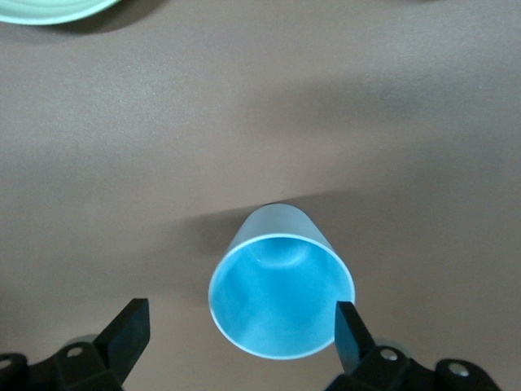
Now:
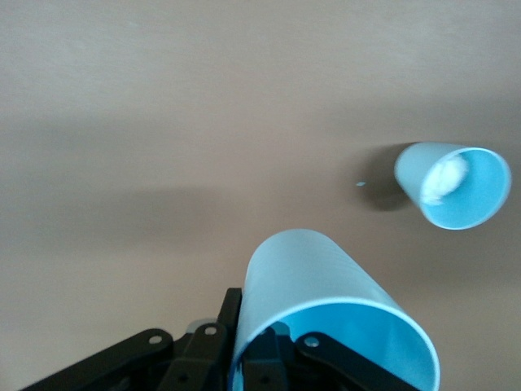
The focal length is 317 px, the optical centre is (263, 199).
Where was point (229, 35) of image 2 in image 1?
out of view
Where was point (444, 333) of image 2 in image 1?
out of view
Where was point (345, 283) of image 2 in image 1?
moved
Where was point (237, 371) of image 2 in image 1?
on the gripper
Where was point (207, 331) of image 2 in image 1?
on the gripper
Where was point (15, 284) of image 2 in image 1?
out of view
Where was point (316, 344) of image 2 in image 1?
on the gripper
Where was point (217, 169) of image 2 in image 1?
out of view
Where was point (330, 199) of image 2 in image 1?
out of view
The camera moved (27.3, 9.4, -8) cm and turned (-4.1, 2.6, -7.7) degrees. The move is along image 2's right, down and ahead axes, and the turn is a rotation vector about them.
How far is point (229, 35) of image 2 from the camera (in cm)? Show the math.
In image 1: out of view, so can't triangulate
Estimated depth ≈ 30.3 cm
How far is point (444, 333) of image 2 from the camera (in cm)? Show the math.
In image 1: out of view, so can't triangulate
Estimated depth ≈ 44.3 cm
